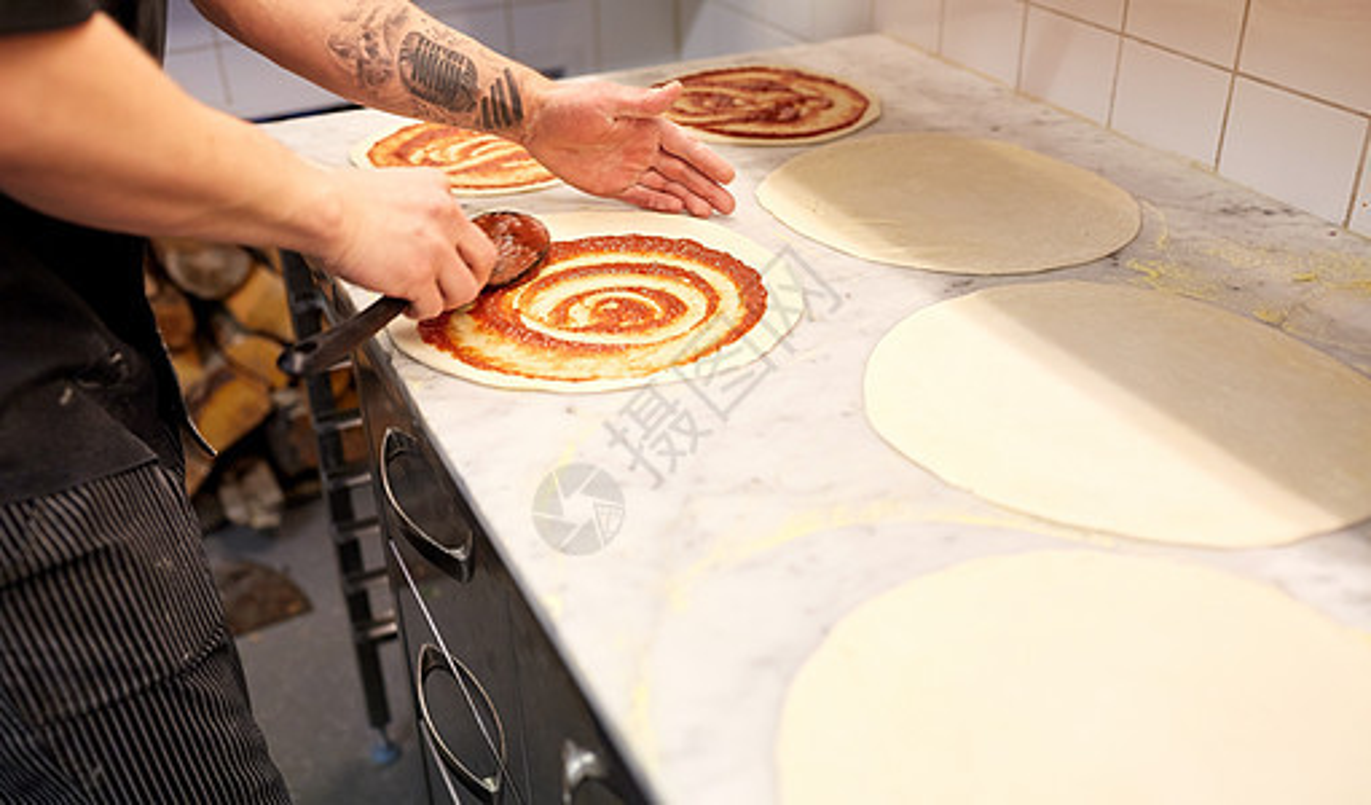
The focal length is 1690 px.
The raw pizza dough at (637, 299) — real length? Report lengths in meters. 0.29 m
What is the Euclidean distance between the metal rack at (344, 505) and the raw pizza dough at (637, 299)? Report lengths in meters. 0.61 m
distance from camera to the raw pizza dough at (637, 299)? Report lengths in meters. 1.20 m
